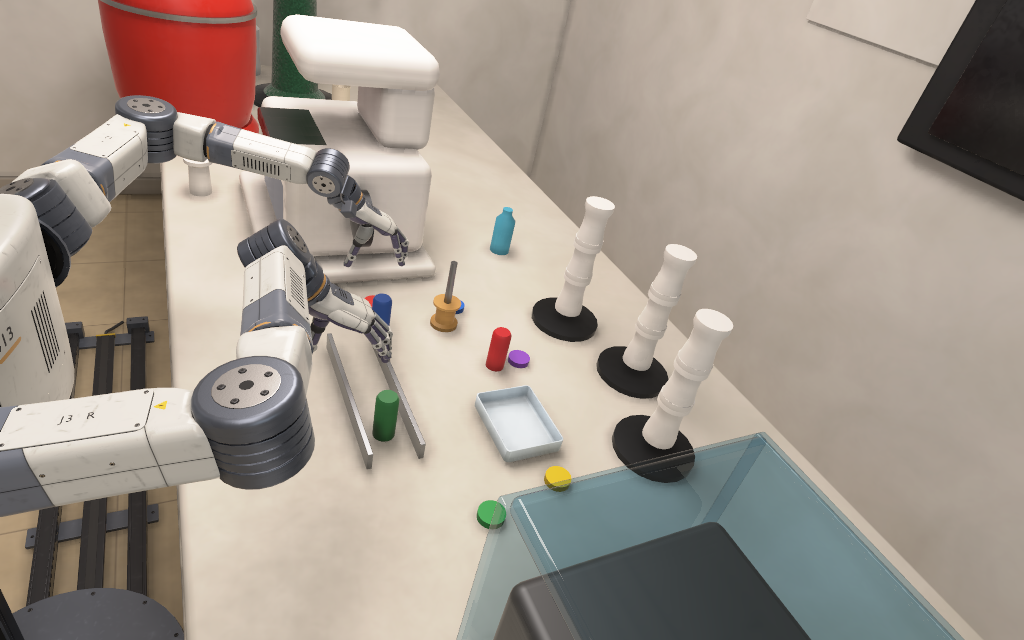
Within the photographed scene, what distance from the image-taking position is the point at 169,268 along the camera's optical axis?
1516 mm

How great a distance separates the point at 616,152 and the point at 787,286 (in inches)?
49.60

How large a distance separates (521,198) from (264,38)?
1698 millimetres

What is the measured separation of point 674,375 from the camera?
3.997 ft

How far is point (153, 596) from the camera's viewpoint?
1.616 m

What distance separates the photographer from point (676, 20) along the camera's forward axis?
2.810 m

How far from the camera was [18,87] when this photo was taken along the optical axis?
272.2 cm

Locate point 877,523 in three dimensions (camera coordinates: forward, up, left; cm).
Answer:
(217.9, -71.1, -127.6)

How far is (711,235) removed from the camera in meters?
2.744

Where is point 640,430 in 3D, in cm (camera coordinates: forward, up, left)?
(135.6, -24.0, -27.9)

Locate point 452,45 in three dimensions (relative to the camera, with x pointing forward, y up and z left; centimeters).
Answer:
(339.7, 149.4, 32.4)

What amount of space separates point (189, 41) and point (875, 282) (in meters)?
2.300

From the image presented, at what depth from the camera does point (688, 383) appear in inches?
47.22

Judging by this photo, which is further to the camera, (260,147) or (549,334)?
(549,334)

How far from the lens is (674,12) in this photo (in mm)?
2817

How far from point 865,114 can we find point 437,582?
2019 millimetres

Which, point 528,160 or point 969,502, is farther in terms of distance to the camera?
point 528,160

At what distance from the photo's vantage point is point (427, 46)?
334.5 centimetres

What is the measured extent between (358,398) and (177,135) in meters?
0.595

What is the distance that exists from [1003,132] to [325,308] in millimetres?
1814

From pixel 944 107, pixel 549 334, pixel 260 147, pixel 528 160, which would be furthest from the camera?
pixel 528 160

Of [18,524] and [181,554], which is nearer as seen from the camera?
[181,554]

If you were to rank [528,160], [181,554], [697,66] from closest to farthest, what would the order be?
[181,554]
[697,66]
[528,160]
